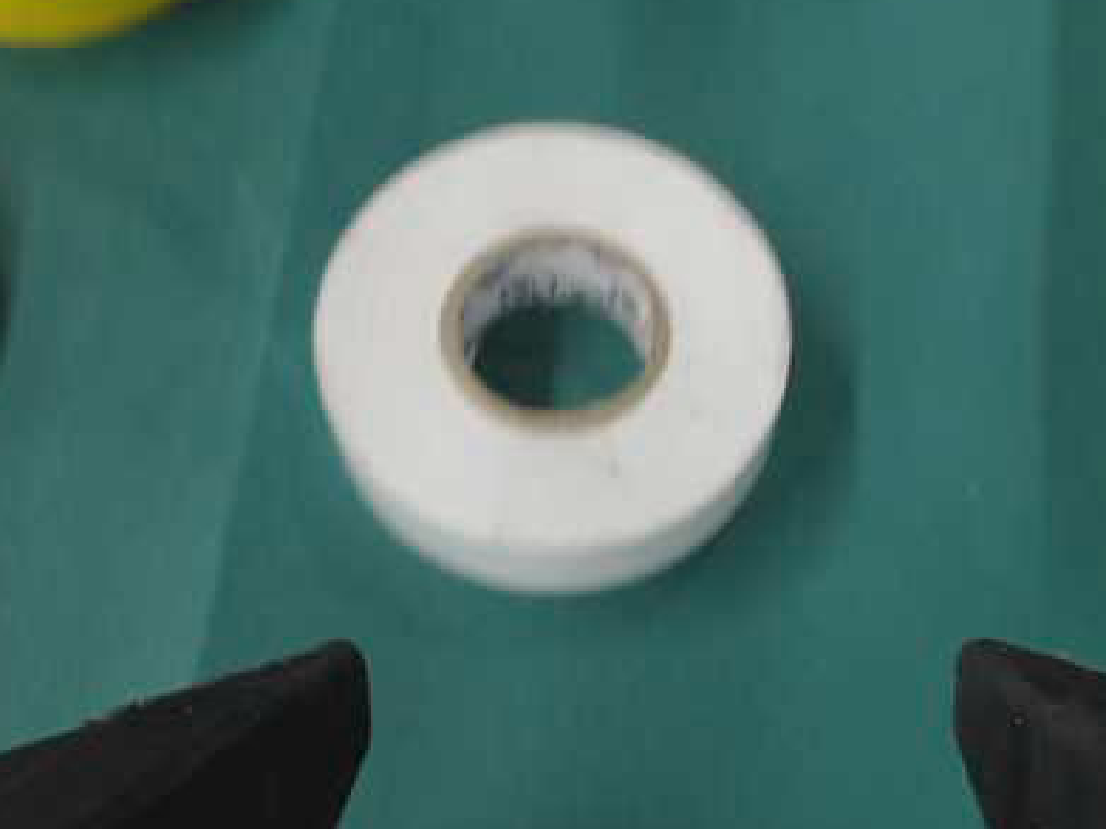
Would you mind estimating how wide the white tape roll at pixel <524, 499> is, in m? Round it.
0.07 m

